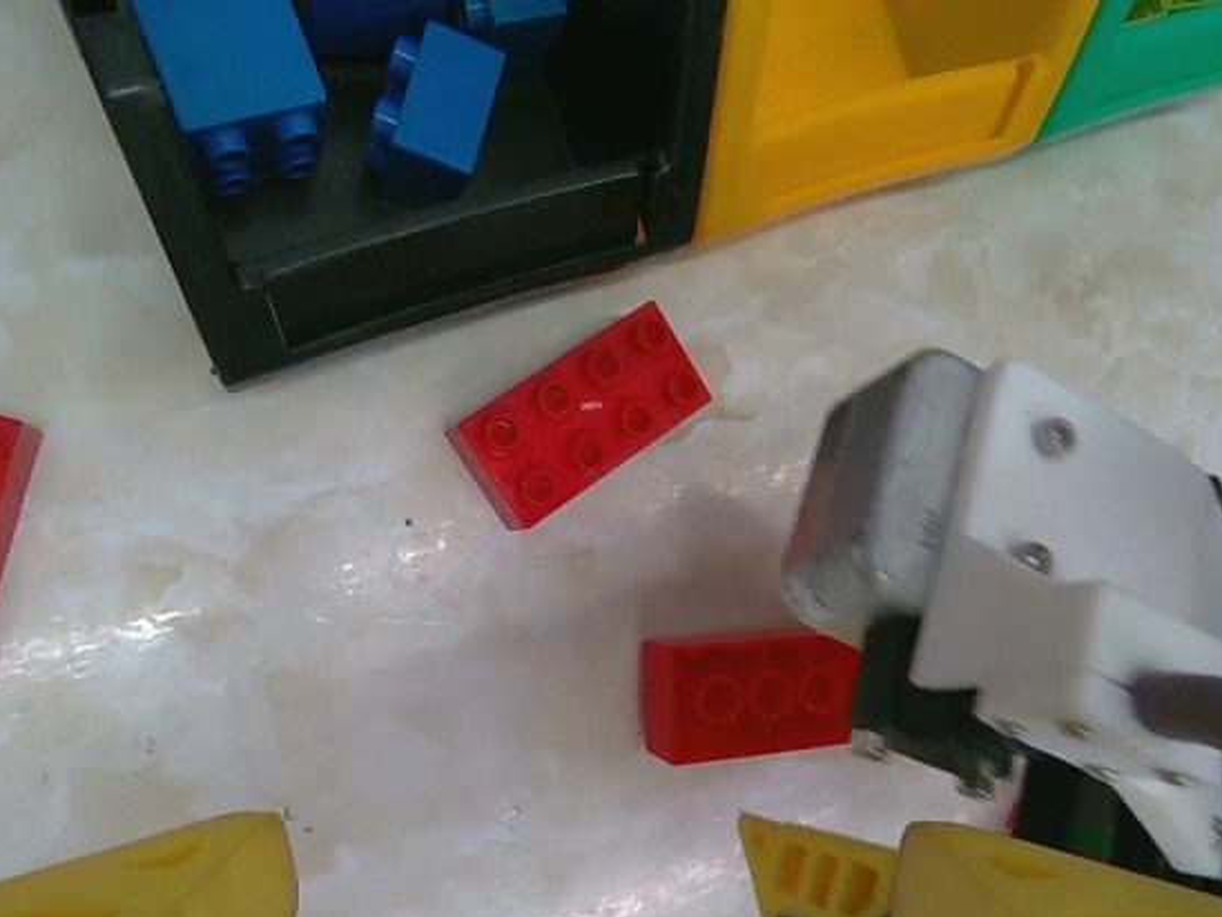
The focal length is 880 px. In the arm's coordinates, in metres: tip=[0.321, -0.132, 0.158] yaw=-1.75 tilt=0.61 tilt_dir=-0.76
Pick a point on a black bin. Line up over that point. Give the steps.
Black bin: pixel (404, 248)
Spot straight below the gripper: (395, 699)
Gap right in the image: about -0.006 m
Gap up in the image: about 0.103 m
Image right, in the arm's axes = (cos(yaw), sin(yaw)) = (cos(-1.75), sin(-1.75)) = (-0.178, -0.984)
Image up, in the arm's axes = (-sin(yaw), cos(yaw)) = (0.984, -0.178)
Move = gap right * image right + gap up * image up = -0.006 * (-0.178, -0.984) + 0.103 * (0.984, -0.178) = (0.102, -0.012) m
New position = tip + move = (0.321, -0.132) + (0.102, -0.012) = (0.423, -0.144) m
Distance to move = sqrt(0.102^2 + (-0.012)^2) = 0.103 m
Lined up already (within 0.02 m)? 0.103 >= 0.02, so no
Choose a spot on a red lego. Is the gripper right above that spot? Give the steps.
Red lego: pixel (583, 411)
Spot straight below the gripper: (395, 699)
Gap right in the image: about 0.043 m
Gap up in the image: about 0.075 m
Image right, in the arm's axes = (cos(yaw), sin(yaw)) = (cos(-1.75), sin(-1.75)) = (-0.178, -0.984)
Image up, in the arm's axes = (-sin(yaw), cos(yaw)) = (0.984, -0.178)
Move = gap right * image right + gap up * image up = 0.043 * (-0.178, -0.984) + 0.075 * (0.984, -0.178) = (0.066, -0.056) m
New position = tip + move = (0.321, -0.132) + (0.066, -0.056) = (0.387, -0.188) m
Distance to move = sqrt(0.066^2 + (-0.056)^2) = 0.087 m
Lined up (within 0.02 m)? 0.087 >= 0.02, so no
